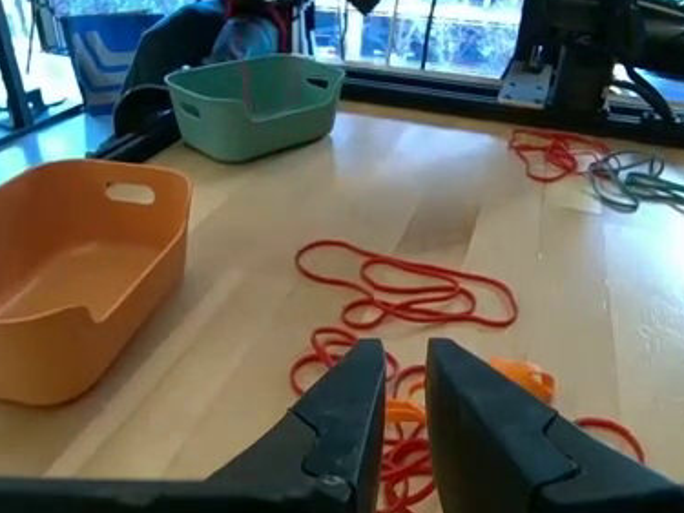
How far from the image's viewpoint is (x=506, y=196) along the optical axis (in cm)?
47.9

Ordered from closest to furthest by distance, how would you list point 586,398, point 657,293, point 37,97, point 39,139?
point 586,398 → point 657,293 → point 39,139 → point 37,97

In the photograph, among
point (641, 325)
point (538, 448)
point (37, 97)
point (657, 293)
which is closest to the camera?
point (538, 448)

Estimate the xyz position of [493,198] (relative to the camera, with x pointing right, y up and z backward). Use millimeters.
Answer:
(122, 47, -474)

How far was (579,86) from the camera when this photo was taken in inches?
23.77

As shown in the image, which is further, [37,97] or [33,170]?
[37,97]

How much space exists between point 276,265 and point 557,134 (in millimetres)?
369

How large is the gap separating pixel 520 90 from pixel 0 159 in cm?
237.3

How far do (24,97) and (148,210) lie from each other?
2727mm

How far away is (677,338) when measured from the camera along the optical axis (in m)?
0.331

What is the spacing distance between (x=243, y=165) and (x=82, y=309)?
0.935 ft

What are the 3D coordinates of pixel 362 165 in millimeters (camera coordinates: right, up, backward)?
(18, 80, -522)

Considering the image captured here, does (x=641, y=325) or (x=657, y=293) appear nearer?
(x=641, y=325)

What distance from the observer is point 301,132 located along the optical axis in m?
0.542

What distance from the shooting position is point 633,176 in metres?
0.521

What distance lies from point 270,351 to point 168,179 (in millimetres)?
122

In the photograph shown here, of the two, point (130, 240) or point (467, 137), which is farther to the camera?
point (467, 137)

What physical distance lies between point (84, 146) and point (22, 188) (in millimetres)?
2408

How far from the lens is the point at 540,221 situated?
1.455 ft

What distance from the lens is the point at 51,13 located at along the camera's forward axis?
2934mm

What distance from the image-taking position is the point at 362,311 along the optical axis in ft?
1.122

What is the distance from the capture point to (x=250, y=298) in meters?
0.349

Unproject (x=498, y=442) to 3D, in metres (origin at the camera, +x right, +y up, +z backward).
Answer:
(0.018, -0.021, -0.067)
